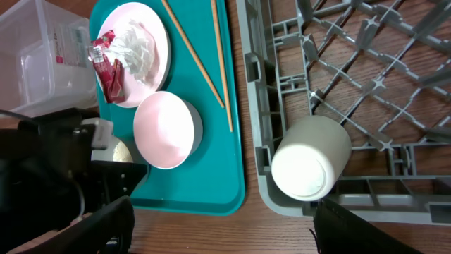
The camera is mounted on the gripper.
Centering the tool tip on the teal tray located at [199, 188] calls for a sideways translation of four centimetres left.
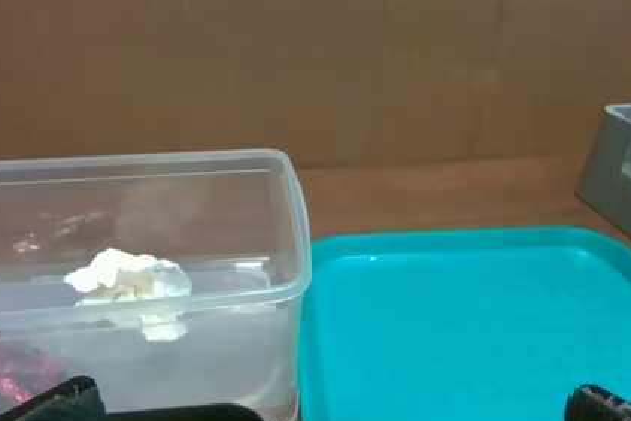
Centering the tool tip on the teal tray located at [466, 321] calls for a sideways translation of ten centimetres right.
